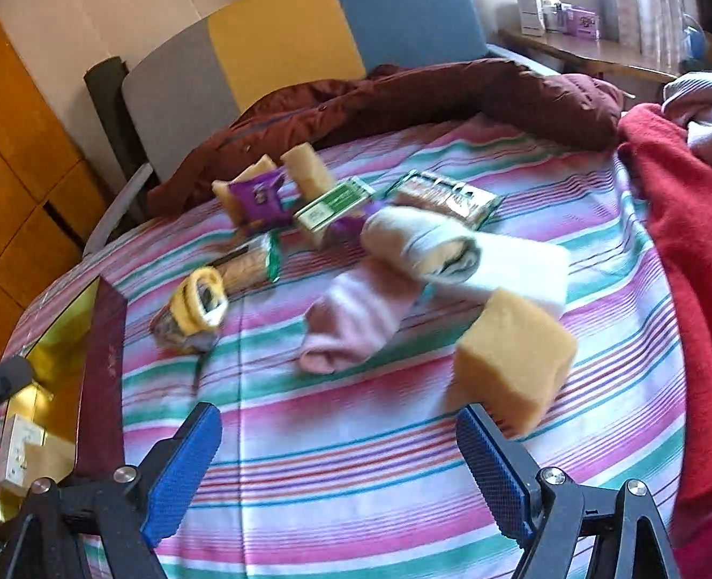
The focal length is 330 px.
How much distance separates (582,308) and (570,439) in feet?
0.310

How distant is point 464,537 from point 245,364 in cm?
19.0

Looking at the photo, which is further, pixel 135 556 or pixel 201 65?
pixel 201 65

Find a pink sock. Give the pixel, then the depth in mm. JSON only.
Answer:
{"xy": [357, 315], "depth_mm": 196}

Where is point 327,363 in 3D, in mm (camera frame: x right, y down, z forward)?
(-17, 44, 193)

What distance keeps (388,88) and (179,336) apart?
1.237 feet

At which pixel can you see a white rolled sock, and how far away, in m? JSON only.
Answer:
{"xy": [425, 247], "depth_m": 0.180}

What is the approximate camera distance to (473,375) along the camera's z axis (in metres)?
0.167

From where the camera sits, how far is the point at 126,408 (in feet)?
0.782

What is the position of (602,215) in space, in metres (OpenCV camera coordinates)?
(0.231, -0.073, 0.238)

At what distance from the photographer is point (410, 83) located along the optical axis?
35.7 centimetres

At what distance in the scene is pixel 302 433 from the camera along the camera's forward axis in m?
0.188

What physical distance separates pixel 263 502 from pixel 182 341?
0.142 meters

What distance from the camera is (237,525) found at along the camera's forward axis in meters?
0.154

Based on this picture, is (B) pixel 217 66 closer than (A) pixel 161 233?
No

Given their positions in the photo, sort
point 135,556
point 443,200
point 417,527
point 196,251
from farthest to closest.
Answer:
point 196,251
point 443,200
point 417,527
point 135,556

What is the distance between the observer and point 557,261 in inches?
7.99

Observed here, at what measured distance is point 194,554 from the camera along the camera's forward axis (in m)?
0.144

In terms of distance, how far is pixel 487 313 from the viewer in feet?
0.592

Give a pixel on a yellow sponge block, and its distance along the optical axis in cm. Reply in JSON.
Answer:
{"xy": [510, 363], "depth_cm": 15.2}
